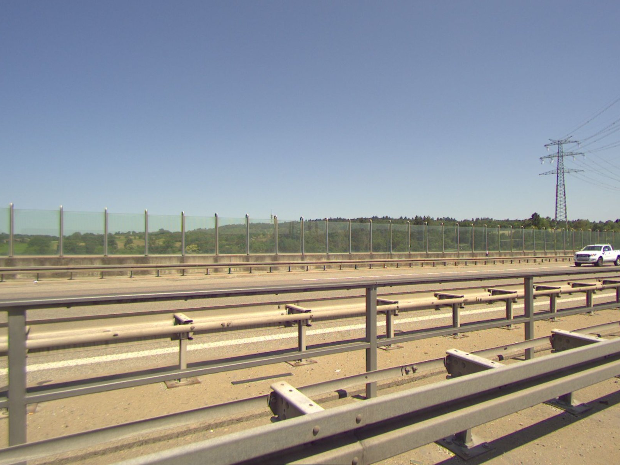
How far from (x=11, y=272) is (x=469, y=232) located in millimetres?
33862

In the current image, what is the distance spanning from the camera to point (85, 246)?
20.1 m

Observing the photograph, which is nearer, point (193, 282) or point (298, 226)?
point (193, 282)

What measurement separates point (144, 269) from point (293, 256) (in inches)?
368

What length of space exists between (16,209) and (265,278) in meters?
12.6

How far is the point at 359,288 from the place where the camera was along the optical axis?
13.4m

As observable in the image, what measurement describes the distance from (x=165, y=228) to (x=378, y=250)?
15.8 metres

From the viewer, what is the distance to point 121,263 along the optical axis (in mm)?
19688

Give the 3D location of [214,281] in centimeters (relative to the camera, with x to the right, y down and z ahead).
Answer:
(-424, 209, 1693)

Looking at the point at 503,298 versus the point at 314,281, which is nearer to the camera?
the point at 503,298

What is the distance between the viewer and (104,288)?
47.3ft

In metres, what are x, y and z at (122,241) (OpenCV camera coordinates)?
(-10.23, 0.49, 20.92)

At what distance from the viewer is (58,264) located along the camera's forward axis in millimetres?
18314

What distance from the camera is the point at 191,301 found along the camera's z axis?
34.1 feet

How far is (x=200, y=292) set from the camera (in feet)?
41.3

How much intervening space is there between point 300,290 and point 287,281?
362 cm

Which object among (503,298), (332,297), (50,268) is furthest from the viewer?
(50,268)

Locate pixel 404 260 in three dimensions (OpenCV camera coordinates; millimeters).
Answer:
(7732, 2226, 31138)

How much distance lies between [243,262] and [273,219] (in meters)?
4.01

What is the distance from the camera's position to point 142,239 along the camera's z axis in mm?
21549

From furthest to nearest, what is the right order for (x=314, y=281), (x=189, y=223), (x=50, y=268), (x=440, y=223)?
(x=440, y=223), (x=189, y=223), (x=50, y=268), (x=314, y=281)

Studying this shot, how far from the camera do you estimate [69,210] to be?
19.8 meters

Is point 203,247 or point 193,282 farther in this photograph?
point 203,247
